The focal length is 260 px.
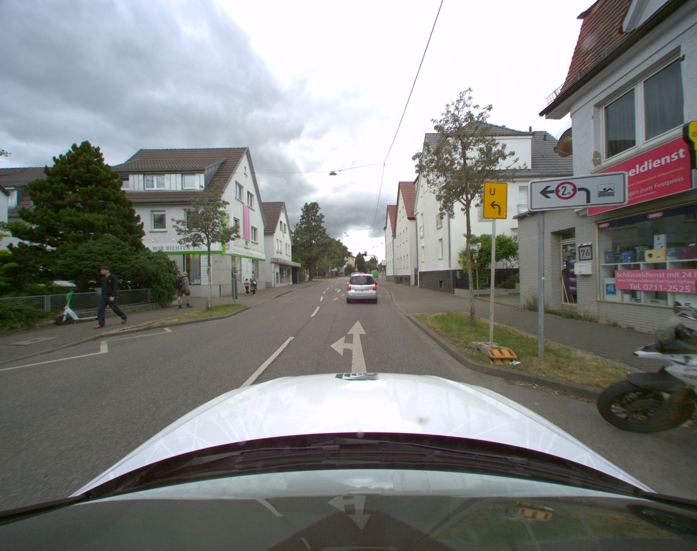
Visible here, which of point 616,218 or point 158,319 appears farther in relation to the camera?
point 158,319

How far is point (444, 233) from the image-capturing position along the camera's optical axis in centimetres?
1781

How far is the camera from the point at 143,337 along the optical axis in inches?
282

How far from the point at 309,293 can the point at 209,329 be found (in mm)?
14255

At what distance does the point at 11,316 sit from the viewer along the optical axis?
23.6ft

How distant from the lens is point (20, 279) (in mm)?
12301

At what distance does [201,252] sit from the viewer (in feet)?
60.1

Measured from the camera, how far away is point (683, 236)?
7.05 m

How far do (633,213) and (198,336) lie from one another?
11.0 metres

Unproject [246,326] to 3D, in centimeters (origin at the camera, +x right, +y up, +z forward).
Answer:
(-334, -162, 814)

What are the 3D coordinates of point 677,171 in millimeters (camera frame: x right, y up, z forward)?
(6093, 1901, 4905)

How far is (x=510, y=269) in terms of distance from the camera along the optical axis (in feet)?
49.2

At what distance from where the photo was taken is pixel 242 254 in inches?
873

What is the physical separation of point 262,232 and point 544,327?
2607 centimetres

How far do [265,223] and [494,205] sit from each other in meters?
26.7

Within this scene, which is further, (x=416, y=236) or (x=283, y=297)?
(x=416, y=236)

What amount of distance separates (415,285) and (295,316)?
748 inches

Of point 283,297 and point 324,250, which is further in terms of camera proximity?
point 324,250

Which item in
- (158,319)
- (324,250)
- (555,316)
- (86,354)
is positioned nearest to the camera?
(86,354)

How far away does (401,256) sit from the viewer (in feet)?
108

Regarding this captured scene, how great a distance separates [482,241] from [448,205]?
8796 mm

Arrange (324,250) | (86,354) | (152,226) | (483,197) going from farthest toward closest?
(324,250)
(152,226)
(86,354)
(483,197)

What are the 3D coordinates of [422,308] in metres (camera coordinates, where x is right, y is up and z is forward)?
(2.98, -1.45, 11.18)
